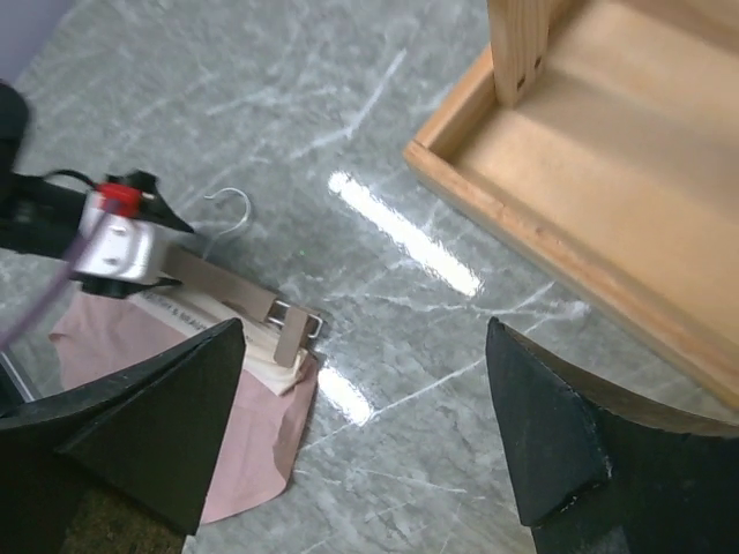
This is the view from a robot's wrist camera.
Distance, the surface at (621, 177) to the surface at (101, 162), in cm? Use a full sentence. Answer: The segment joining the surface at (621, 177) and the surface at (101, 162) has a length of 56.1cm.
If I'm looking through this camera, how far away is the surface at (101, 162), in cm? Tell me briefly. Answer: Measured from the camera, the surface at (101, 162) is 54.1cm away.
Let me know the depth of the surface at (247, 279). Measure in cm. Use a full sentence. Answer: Relative to the camera, the surface at (247, 279) sits at a depth of 45.0cm.
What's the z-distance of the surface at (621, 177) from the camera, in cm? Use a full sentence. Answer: In this image, the depth of the surface at (621, 177) is roughly 35.8cm.
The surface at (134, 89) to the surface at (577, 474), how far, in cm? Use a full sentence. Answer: A string stretched from the surface at (134, 89) to the surface at (577, 474) would measure 62.7cm.
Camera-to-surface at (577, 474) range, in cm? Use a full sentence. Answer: By my estimate, the surface at (577, 474) is 8.0cm from the camera.
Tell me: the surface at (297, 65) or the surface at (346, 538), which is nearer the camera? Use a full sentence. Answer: Of the surface at (297, 65) and the surface at (346, 538), the lower depth value goes to the surface at (346, 538).
